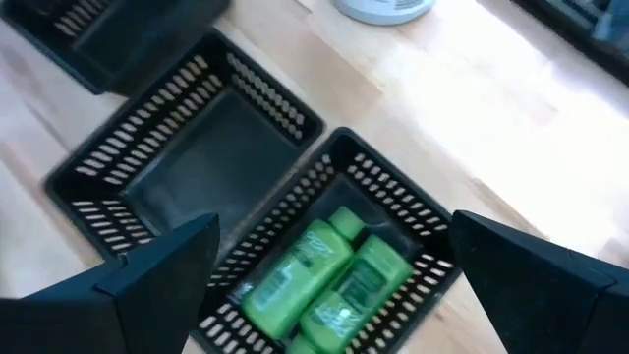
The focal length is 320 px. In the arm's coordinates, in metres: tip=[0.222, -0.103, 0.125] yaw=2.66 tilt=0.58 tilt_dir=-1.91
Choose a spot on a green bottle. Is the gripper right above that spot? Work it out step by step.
Green bottle: pixel (317, 256)
Spot straight below the gripper: (342, 238)
Error right in the picture ≈ -0.016 m
Error up in the picture ≈ -0.012 m
Picture right, in the arm's axes = (cos(yaw), sin(yaw)) = (cos(2.66), sin(2.66)) = (-0.886, 0.463)
Picture up, in the arm's axes = (-sin(yaw), cos(yaw)) = (-0.463, -0.886)
Move = error right · picture right + error up · picture up = -0.016 · (-0.886, 0.463) + (-0.012) · (-0.463, -0.886) = (0.020, 0.003) m
Goal = tip + move = (0.222, -0.103) + (0.020, 0.003) = (0.242, -0.100) m
Distance to move = √(0.020² + 0.003²) = 0.02022 m
Lined up (within 0.02 m)? 0.02022 ≥ 0.02, so no
